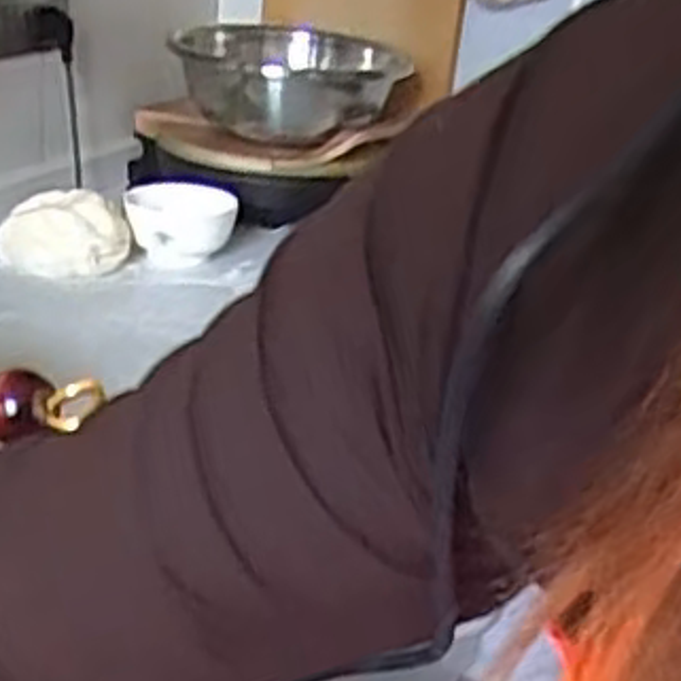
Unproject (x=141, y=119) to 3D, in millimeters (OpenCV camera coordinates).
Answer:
(-273, -301, 1712)

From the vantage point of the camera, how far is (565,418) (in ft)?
0.85

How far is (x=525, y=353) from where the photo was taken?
0.857ft

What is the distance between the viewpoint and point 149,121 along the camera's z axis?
1.72m

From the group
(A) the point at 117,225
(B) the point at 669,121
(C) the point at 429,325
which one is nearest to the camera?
(B) the point at 669,121

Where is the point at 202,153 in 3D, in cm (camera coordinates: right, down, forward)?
(-18.1, -24.2, 163.6)

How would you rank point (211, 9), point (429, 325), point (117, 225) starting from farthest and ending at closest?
point (211, 9) > point (117, 225) > point (429, 325)

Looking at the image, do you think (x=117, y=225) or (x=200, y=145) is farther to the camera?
(x=200, y=145)

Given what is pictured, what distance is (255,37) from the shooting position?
5.662 ft

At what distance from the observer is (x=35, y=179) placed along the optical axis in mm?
1539

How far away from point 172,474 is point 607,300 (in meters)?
0.13

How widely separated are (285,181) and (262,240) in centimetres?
11.6

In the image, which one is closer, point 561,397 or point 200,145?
point 561,397

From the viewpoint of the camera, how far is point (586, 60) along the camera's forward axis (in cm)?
27.5

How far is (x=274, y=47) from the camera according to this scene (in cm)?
172.1

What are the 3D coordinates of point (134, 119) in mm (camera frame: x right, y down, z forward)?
(-285, -304, 1729)

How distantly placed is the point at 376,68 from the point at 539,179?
1381 millimetres

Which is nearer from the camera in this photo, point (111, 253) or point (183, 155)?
point (111, 253)

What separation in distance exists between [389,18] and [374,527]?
1.52 metres

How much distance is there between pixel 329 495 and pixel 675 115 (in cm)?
11.8

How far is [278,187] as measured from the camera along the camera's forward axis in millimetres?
1597

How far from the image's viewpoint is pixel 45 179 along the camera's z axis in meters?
1.56

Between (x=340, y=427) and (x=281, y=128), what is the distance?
4.265 ft
